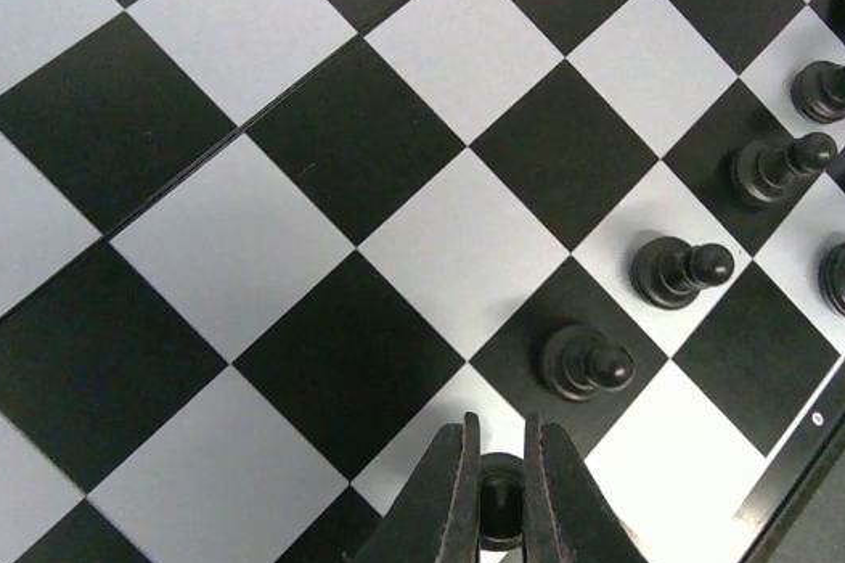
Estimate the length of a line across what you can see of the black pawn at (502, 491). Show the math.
Actual size ≈ 1.5 cm
Edge pixels: (502, 454), (502, 550)
Size in pixels = 550 − 454 = 96 px
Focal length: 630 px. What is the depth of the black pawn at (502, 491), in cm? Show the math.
Distance = focal length × actual size ÷ size in pixels = 630 × 1.5 ÷ 96 = 9.8 cm
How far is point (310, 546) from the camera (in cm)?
11.4
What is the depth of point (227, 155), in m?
0.121
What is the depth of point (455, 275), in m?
0.128
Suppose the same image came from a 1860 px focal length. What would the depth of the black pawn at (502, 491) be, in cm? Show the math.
Distance = focal length × actual size ÷ size in pixels = 1860 × 1.5 ÷ 96 = 29.1 cm
